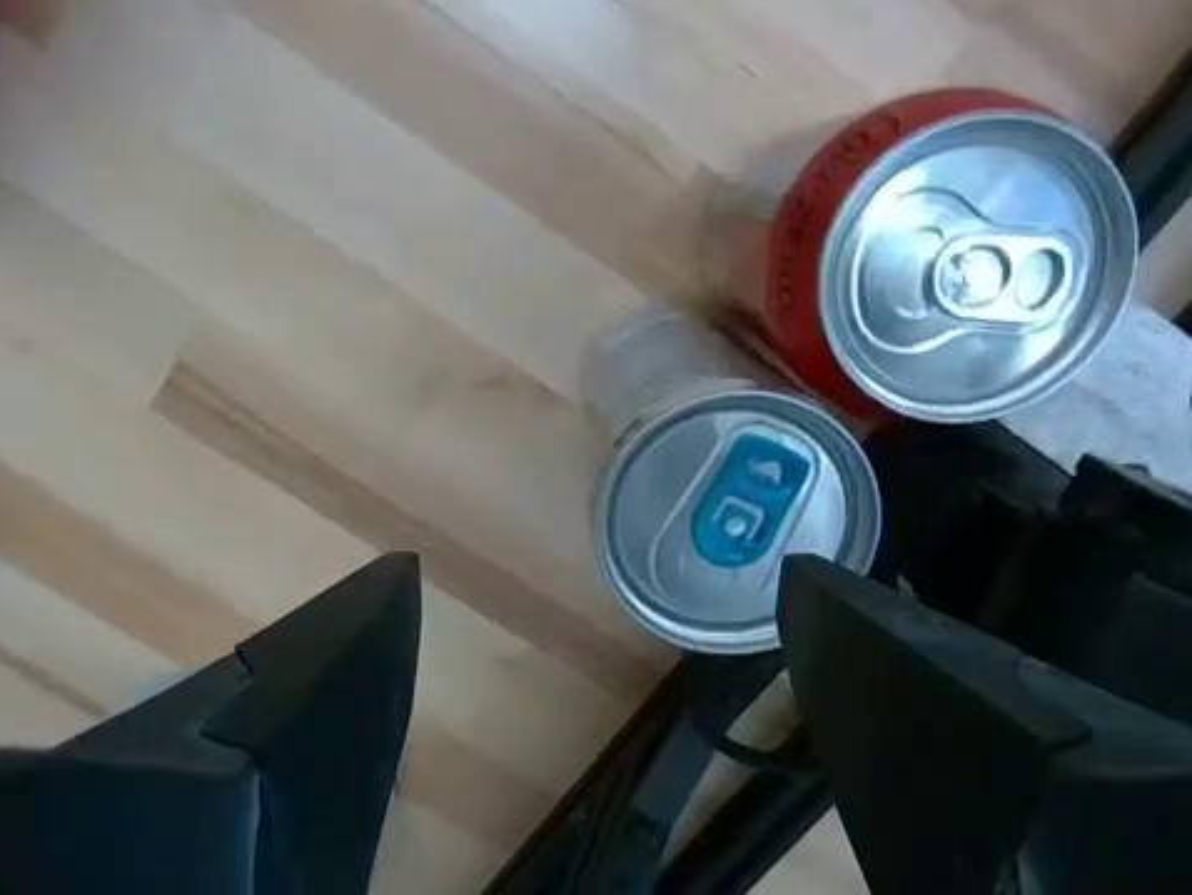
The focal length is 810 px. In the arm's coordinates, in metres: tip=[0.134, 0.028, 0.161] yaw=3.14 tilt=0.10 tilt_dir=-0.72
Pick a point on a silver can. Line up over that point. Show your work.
Silver can: at (739, 484)
Where the gripper would land: (601, 484)
Offset right in the picture ≈ 0.025 m
Offset up in the picture ≈ 0.001 m
Picture right, in the arm's axes = (cos(yaw), sin(yaw)) = (cos(3.14), sin(3.14)) = (-1.000, 0.002)
Picture up, in the arm's axes = (-sin(yaw), cos(yaw)) = (-0.002, -1.000)
Move = offset right · picture right + offset up · picture up = 0.025 · (-1.000, 0.002) + 0.001 · (-0.002, -1.000) = (-0.025, -0.001) m
Goal = tip + move = (0.134, 0.028) + (-0.025, -0.001) = (0.109, 0.027) m
Length of the move = √((-0.025)² + (-0.001)²) = 0.025 m
Lined up before moving (within 0.02 m)? 0.025 ≥ 0.02, so no
